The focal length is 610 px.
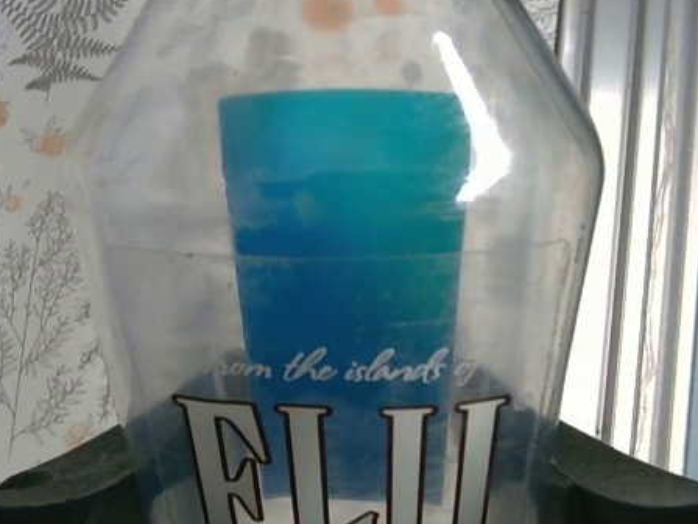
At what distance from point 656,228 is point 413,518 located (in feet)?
1.08

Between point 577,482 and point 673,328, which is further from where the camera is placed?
point 673,328

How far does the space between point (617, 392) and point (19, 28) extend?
0.42m

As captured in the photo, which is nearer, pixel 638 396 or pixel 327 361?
pixel 327 361

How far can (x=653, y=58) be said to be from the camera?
0.36m

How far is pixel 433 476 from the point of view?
0.06 meters

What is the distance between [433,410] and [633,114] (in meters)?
0.35

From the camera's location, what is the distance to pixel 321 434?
0.06 metres

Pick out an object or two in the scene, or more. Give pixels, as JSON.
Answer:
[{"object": "squat clear bottle", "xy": [352, 382]}]

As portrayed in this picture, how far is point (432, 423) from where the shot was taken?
2.48 inches

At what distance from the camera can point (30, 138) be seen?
369mm

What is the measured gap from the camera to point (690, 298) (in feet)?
1.11

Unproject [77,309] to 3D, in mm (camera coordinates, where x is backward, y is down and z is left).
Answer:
(-352, 28, 158)

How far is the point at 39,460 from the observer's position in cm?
34.0

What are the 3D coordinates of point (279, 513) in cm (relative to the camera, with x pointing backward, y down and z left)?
(-6.6, 2.8, 0.8)

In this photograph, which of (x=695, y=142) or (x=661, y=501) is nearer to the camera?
(x=661, y=501)

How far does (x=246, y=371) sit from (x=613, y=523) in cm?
3.8

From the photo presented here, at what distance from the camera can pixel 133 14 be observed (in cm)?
37.7
